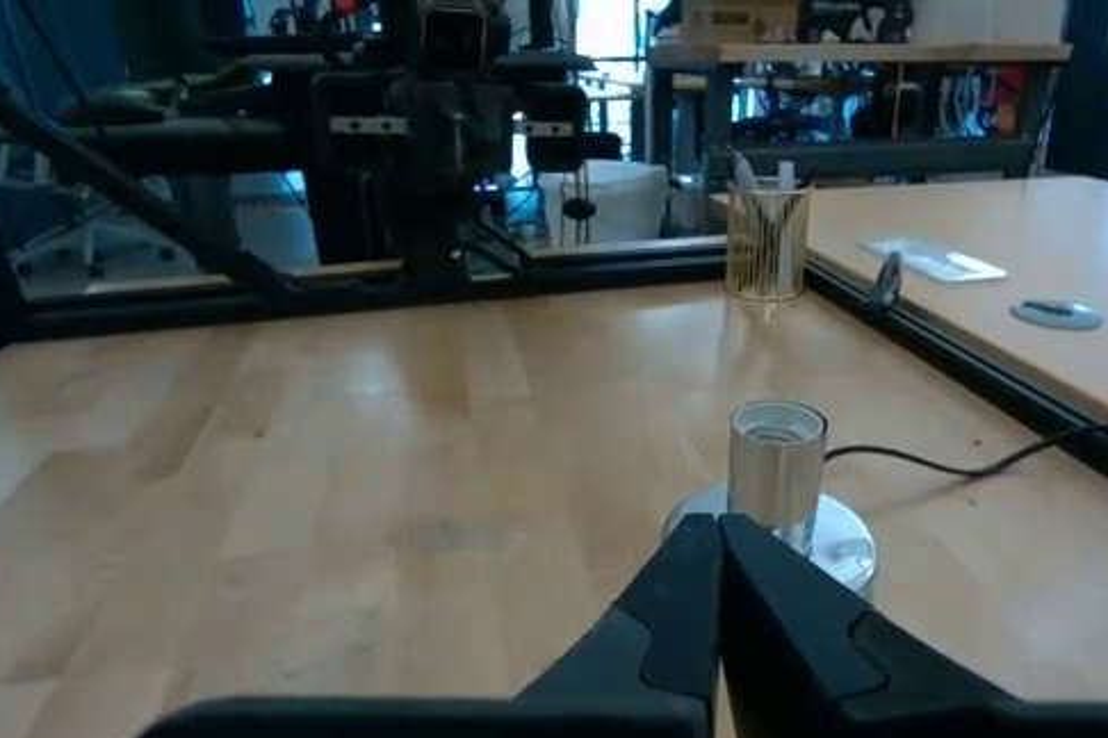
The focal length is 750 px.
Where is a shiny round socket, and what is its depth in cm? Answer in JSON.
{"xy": [780, 429], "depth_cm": 30.8}
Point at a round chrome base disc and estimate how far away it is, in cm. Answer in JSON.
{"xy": [846, 550], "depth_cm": 33.4}
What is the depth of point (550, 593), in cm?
33.4
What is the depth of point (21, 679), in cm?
28.9
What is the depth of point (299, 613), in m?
0.322
